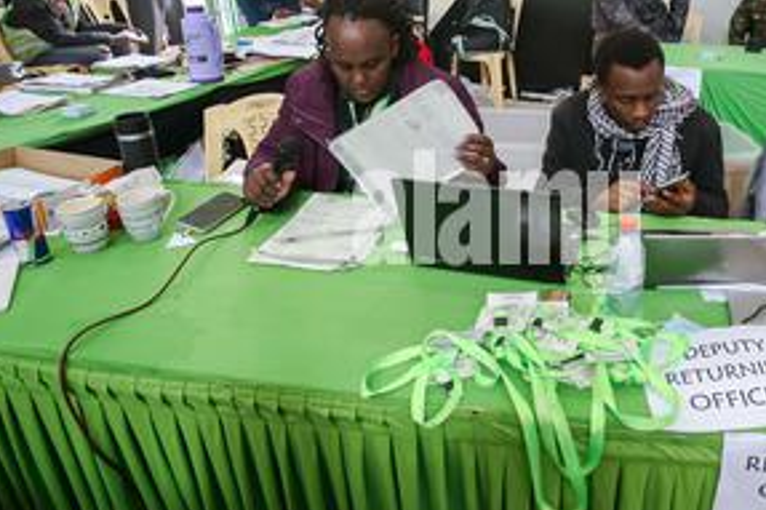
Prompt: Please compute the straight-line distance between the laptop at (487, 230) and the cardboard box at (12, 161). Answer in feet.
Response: 4.2

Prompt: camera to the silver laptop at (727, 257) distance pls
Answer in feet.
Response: 4.5

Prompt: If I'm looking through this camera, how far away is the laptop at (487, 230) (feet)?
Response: 4.8

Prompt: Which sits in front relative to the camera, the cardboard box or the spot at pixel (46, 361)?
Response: spot at pixel (46, 361)

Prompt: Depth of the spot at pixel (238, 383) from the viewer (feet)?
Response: 4.0

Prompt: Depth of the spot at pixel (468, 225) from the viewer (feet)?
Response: 4.8

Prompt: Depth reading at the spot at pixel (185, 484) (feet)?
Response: 4.4

